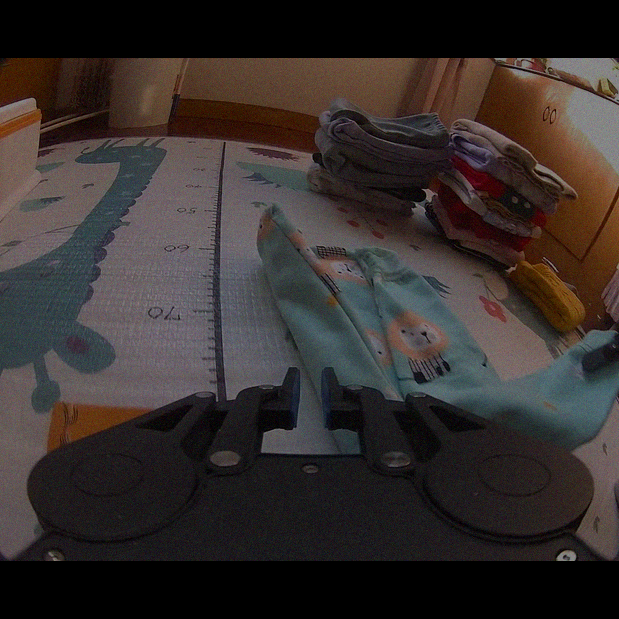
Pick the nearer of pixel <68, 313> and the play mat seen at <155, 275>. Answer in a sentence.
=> Of pixel <68, 313> and the play mat seen at <155, 275>, nearest the camera position is pixel <68, 313>.
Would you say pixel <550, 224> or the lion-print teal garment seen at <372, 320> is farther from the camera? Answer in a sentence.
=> Comparing how far pixel <550, 224> and the lion-print teal garment seen at <372, 320> are from the camera, the farther is pixel <550, 224>.
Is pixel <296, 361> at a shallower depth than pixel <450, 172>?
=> yes
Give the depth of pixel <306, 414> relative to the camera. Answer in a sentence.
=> From where the picture was taken, pixel <306, 414> is about 196 mm away.
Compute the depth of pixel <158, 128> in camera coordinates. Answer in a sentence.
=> From where the picture was taken, pixel <158, 128> is about 826 mm away.
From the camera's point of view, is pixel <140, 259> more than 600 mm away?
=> no
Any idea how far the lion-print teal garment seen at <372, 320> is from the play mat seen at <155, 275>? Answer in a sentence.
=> The lion-print teal garment seen at <372, 320> and the play mat seen at <155, 275> are 221 mm apart.
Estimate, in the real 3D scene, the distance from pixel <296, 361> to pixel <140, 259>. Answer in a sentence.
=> The direct distance between pixel <296, 361> and pixel <140, 259> works out to 199 mm.
